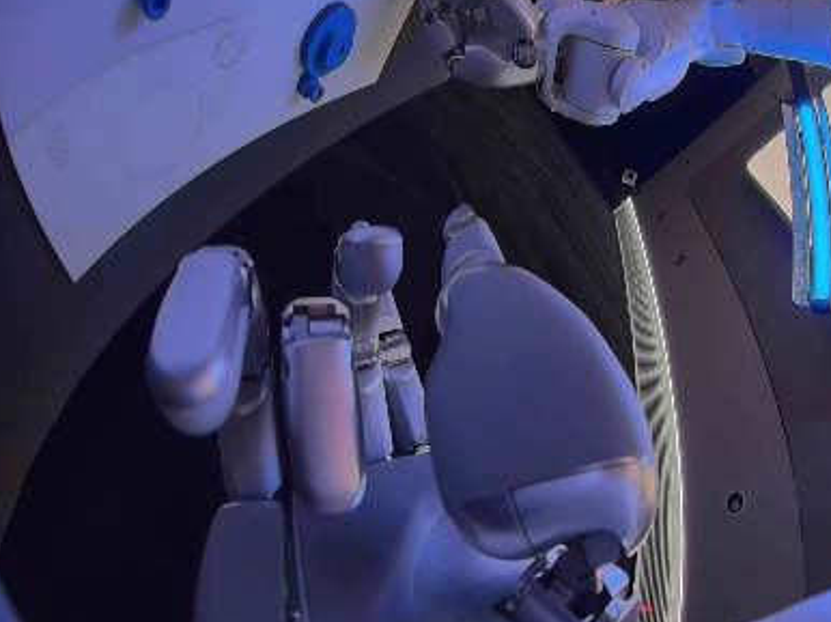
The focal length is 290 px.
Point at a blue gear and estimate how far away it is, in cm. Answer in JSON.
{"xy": [328, 41], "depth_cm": 20.8}
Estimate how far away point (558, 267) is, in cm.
145.2
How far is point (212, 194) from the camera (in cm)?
22.4
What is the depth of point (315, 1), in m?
0.18
